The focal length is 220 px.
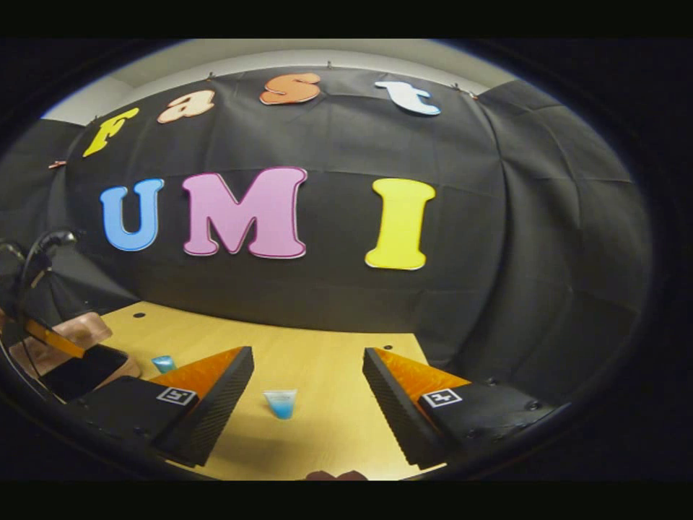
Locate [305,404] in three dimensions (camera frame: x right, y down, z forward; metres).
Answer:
(-0.065, 0.322, 0.333)

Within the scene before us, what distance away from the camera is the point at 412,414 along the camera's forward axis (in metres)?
0.064

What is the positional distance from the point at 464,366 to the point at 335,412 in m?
0.562

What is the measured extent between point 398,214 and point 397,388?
1.714 feet

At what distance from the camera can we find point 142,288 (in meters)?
0.580

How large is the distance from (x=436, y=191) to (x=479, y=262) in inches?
11.32

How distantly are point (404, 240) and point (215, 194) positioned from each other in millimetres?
540

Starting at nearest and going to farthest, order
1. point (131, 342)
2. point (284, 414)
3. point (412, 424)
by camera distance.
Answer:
point (412, 424), point (284, 414), point (131, 342)

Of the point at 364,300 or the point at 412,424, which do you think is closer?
the point at 412,424

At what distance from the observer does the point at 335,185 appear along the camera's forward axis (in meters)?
0.527

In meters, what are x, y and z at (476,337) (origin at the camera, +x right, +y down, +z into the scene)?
(0.491, 0.291, 0.619)

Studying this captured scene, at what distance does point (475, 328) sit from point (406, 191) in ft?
1.901

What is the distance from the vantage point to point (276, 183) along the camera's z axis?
0.513 m

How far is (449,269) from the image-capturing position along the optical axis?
1.977ft

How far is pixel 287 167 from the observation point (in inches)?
19.82

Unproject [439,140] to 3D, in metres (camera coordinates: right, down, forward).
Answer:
(0.304, -0.411, 0.497)

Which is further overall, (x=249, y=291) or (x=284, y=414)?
(x=249, y=291)

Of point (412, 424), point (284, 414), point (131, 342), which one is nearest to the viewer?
point (412, 424)

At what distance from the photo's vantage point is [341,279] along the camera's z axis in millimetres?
599

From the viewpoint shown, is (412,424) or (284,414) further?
(284,414)

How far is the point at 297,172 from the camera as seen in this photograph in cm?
50.9

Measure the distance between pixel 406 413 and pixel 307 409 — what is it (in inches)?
14.54

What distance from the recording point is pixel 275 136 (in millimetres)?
475
